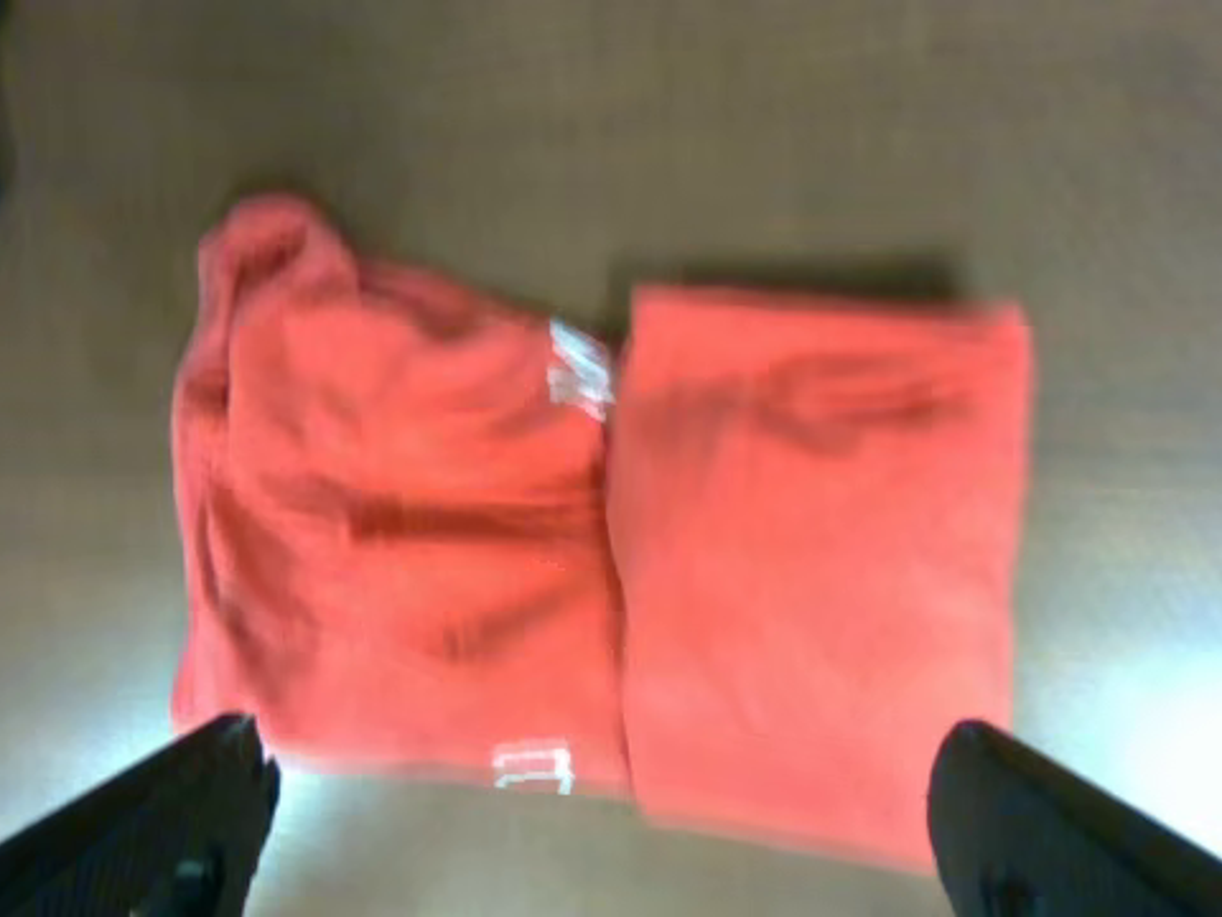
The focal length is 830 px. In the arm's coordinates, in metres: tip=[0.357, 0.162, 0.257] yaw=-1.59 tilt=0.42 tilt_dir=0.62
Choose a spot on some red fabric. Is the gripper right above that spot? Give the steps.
Red fabric: pixel (818, 467)
Where the gripper would land: (757, 490)
Error right in the image ~ 0.022 m
Error up in the image ~ 0.009 m
Image right, in the arm's axes = (cos(yaw), sin(yaw)) = (cos(-1.59), sin(-1.59)) = (-0.019, -1.000)
Image up, in the arm's axes = (-sin(yaw), cos(yaw)) = (1.000, -0.019)
Move = error right * image right + error up * image up = 0.022 * (-0.019, -1.000) + 0.009 * (1.000, -0.019) = (0.009, -0.022) m
Goal = tip + move = (0.357, 0.162) + (0.009, -0.022) = (0.366, 0.140) m
Distance to move = sqrt(0.009**2 + (-0.022)**2) = 0.024 m
Lined up (within 0.02 m)? 0.024 >= 0.02, so no
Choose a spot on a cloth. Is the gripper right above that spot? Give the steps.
Cloth: pixel (406, 625)
Where the gripper would land: (757, 490)
Error right in the image ~ -0.164 m
Error up in the image ~ -0.074 m
Image right, in the arm's axes = (cos(yaw), sin(yaw)) = (cos(-1.59), sin(-1.59)) = (-0.019, -1.000)
Image up, in the arm's axes = (-sin(yaw), cos(yaw)) = (1.000, -0.019)
Move = error right * image right + error up * image up = -0.164 * (-0.019, -1.000) + (-0.074) * (1.000, -0.019) = (-0.071, 0.165) m
Goal = tip + move = (0.357, 0.162) + (-0.071, 0.165) = (0.286, 0.327) m
Distance to move = sqrt((-0.071)**2 + 0.165**2) = 0.180 m
Lined up (within 0.02 m)? 0.180 >= 0.02, so no
